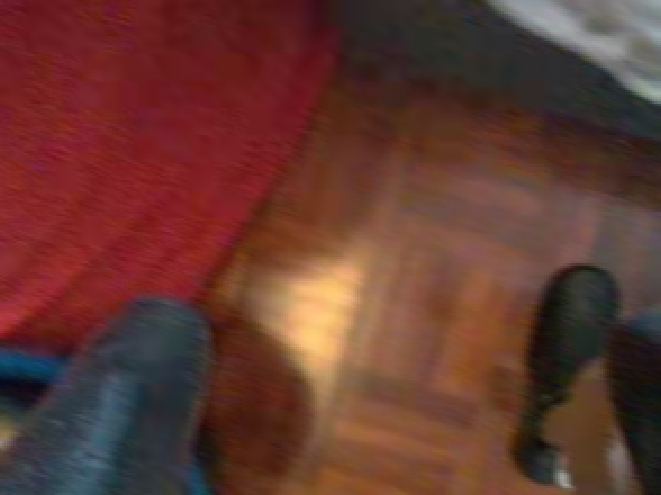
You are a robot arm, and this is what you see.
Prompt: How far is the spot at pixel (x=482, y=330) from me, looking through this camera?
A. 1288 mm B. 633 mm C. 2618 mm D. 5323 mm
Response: B

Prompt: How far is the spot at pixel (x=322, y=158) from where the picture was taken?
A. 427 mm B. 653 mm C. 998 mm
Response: B

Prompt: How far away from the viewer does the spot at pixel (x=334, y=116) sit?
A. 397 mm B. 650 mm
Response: B

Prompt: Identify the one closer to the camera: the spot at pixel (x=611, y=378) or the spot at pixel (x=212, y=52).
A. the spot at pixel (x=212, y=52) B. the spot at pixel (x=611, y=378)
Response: B

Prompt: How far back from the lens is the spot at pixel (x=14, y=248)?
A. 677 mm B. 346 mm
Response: B

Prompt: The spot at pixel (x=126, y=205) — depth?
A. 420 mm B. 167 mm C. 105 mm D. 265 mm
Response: A

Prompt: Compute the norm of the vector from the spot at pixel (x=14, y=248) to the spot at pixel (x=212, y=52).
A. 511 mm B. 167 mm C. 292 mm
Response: B

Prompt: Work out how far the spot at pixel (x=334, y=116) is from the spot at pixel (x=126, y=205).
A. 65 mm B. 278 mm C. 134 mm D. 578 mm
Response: B

